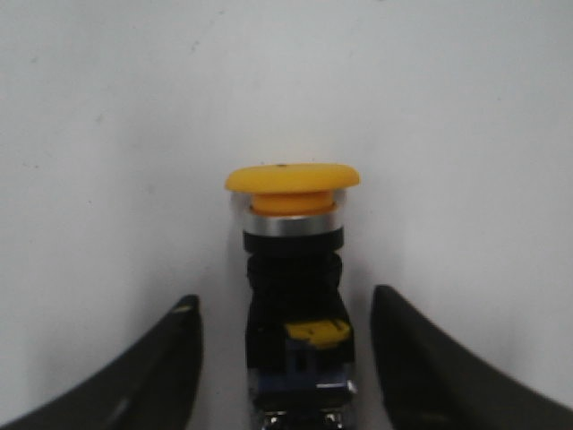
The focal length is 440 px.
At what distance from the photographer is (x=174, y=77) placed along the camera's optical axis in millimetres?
136

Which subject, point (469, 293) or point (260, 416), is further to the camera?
point (469, 293)

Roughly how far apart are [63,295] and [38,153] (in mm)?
46

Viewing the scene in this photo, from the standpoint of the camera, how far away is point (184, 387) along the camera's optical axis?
0.315 ft

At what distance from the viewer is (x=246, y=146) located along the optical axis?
141 millimetres

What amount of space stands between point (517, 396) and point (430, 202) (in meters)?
0.085

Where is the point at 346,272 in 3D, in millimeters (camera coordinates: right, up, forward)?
(21, -23, 148)

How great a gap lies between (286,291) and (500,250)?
0.261 ft

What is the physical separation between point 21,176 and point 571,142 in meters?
0.176

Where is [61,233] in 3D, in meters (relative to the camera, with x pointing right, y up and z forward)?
(-0.071, -0.009, 0.142)

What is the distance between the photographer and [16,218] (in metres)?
0.141

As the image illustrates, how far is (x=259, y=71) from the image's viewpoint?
0.450ft

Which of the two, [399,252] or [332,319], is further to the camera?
[399,252]

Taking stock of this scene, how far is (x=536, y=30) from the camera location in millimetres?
139

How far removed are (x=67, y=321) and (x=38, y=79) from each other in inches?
3.04

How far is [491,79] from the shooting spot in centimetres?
14.1

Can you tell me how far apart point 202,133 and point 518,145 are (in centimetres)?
10.2

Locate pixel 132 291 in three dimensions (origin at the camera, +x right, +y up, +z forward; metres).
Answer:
(-0.050, -0.029, 0.146)

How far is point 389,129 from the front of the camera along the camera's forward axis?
14.2 centimetres

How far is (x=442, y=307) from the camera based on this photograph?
15.2 centimetres
